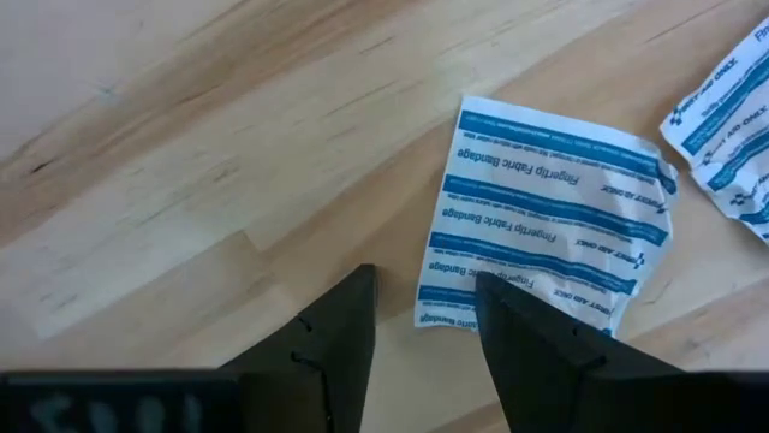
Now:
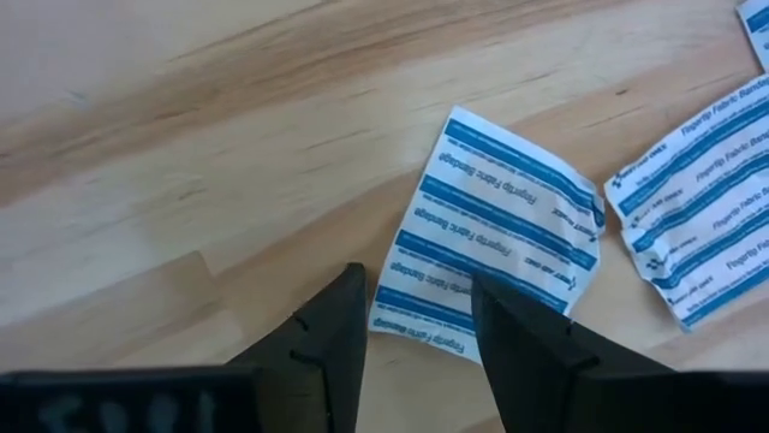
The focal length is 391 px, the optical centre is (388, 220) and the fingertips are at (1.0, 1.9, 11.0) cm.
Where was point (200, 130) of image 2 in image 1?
[224, 108]
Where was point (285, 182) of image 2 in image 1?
[315, 150]
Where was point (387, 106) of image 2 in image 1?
[408, 54]
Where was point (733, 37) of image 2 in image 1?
out of view
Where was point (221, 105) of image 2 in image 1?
[240, 78]
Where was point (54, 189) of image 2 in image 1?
[102, 186]
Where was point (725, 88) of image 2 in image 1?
out of view
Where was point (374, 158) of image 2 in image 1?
[402, 113]
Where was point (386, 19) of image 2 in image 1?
out of view
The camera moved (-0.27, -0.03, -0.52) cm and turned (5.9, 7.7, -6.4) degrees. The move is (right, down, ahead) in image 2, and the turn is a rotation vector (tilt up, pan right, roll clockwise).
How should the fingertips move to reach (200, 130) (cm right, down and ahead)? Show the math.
Match in image 1: (224, 108)
Lens distortion: small
Without the rotation = (224, 108) rotated by (-5.9, -7.7, 6.4) degrees = (176, 124)
Disparity in x = 176 - 200 = -24 px
Pixels from centre = 176 - 388 = -212 px
Depth = (focal length * move right - pixels from centre * move ahead) / disparity = (391 * (-0.27) - (-212) * (-0.52)) / (-24) = (-105.57 - 110.24) / (-24) = -215.81 / (-24) = 9.0 cm
Right of the camera = (x - centre x) * depth / focal length = (200 - 388) * 9.0 / 391 = -4.3 cm
Down from the camera = (y - centre y) * depth / focal length = (130 - 220) * 9.0 / 391 = -2.1 cm
From the fingertips = (right, down, depth) - fingertips = (-4.3, -2.1, 9.0) - (1.0, 1.9, 11.0) = (-5.3, -4.0, -2.0) cm
Between the fingers? no
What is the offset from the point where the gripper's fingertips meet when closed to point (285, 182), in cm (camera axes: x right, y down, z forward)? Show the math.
Match in image 1: (315, 150)
Lens distortion: small
Without the rotation = (315, 150) rotated by (-5.9, -7.7, 6.4) degrees = (267, 178)
Disparity in x = 267 - 285 = -18 px
Pixels from centre = 267 - 388 = -121 px
Depth = (focal length * move right - pixels from centre * move ahead) / disparity = (391 * (-0.27) - (-121) * (-0.52)) / (-18) = (-105.57 - 62.92) / (-18) = -168.49 / (-18) = 9.4 cm
Right of the camera = (x - centre x) * depth / focal length = (285 - 388) * 9.4 / 391 = -2.5 cm
Down from the camera = (y - centre y) * depth / focal length = (182 - 220) * 9.4 / 391 = -0.9 cm
From the fingertips = (right, down, depth) - fingertips = (-2.5, -0.9, 9.4) - (1.0, 1.9, 11.0) = (-3.5, -2.8, -1.6) cm
Between the fingers? no
